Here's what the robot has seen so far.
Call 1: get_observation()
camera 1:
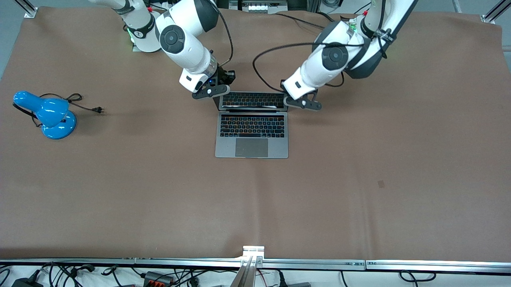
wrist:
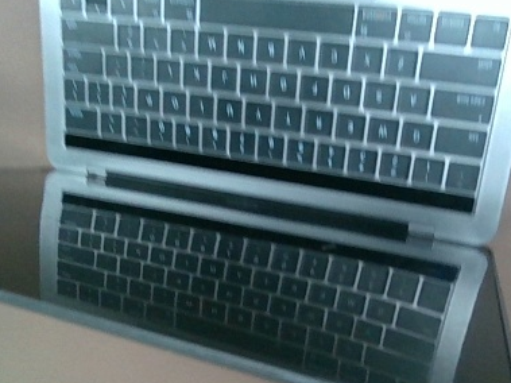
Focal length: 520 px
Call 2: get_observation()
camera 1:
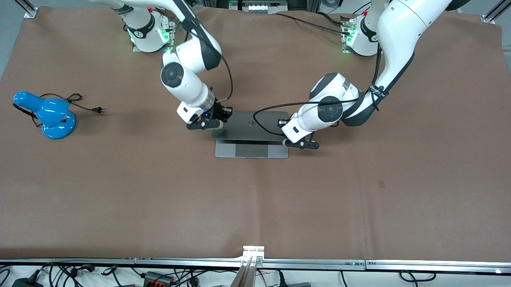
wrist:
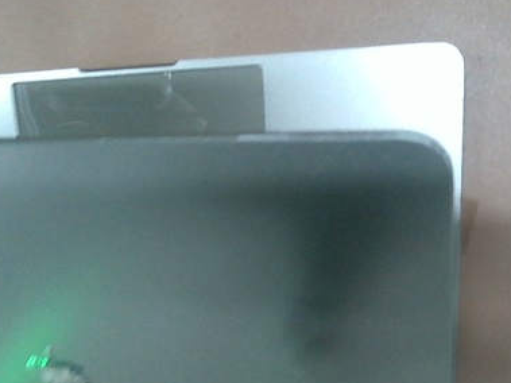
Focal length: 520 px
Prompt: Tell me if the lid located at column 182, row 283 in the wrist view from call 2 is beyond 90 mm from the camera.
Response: Yep

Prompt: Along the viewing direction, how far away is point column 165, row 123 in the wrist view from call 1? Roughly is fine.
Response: 338 mm

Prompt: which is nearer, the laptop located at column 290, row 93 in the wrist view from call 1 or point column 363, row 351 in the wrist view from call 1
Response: Point column 363, row 351 in the wrist view from call 1

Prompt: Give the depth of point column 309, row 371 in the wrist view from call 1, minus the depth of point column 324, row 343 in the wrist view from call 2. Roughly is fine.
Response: -55 mm

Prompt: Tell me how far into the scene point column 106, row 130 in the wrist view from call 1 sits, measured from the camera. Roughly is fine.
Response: 357 mm

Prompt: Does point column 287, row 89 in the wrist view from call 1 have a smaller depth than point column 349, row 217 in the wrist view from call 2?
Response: Nope

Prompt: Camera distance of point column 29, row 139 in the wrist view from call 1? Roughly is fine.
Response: 394 mm

